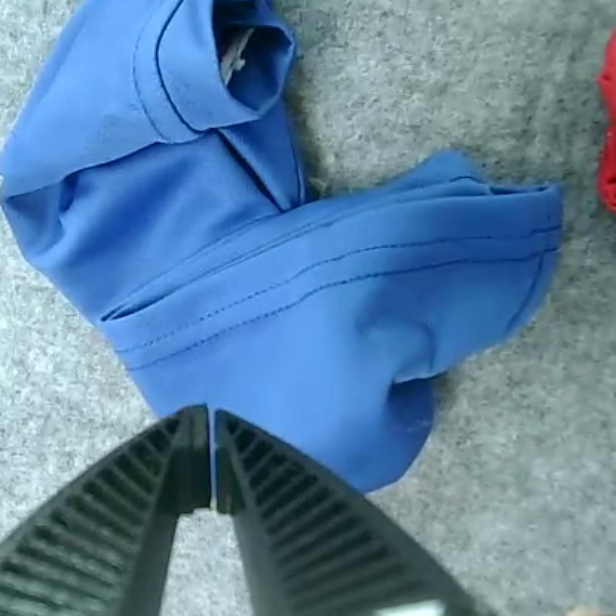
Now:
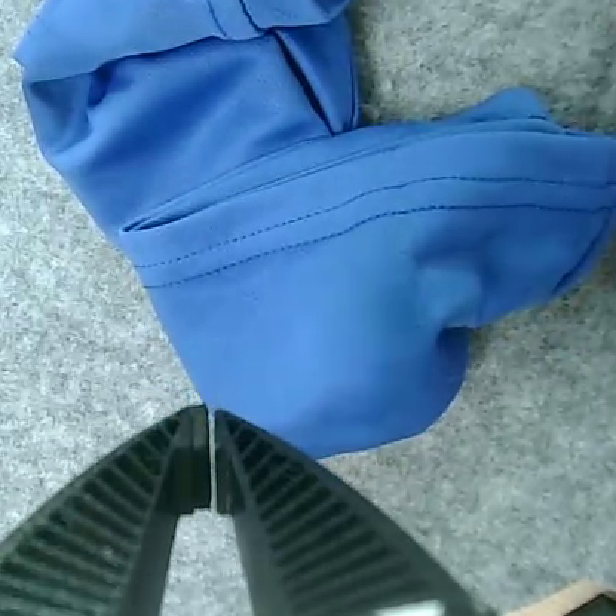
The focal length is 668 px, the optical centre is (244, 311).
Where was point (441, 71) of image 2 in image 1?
[378, 141]
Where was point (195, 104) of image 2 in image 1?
[153, 200]
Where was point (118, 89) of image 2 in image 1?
[83, 195]
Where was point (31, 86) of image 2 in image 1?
[7, 200]
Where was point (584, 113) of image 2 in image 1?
[514, 164]
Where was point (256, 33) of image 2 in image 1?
[195, 135]
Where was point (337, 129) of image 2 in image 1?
[285, 207]
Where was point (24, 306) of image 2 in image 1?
[26, 393]
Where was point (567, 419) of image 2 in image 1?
[542, 451]
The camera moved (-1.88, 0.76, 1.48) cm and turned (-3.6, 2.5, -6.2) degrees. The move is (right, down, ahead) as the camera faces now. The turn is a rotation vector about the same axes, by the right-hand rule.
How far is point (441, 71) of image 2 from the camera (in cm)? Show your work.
Same point in image 1: (378, 141)
Lens distortion: small
Without the rotation = (378, 141) rotated by (3.6, -2.5, 6.2) degrees = (370, 111)
Parallax in x = 370 - 441 = -71 px
Pixels from centre = 370 - 244 = 126 px
Depth = (focal length * move right - pixels from centre * move ahead) / parallax = (668 * (-1.88) - 126 * 1.48) / (-71) = (-1255.84 - 186.48) / (-71) = -1442.32 / (-71) = 20.3 cm
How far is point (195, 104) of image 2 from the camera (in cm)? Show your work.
Same point in image 1: (153, 200)
Lens distortion: small
Without the rotation = (153, 200) rotated by (3.6, -2.5, 6.2) degrees = (137, 145)
Parallax in x = 137 - 195 = -58 px
Pixels from centre = 137 - 244 = -107 px
Depth = (focal length * move right - pixels from centre * move ahead) / parallax = (668 * (-1.88) - (-107) * 1.48) / (-58) = (-1255.84 - (-158.36)) / (-58) = -1097.48 / (-58) = 18.9 cm
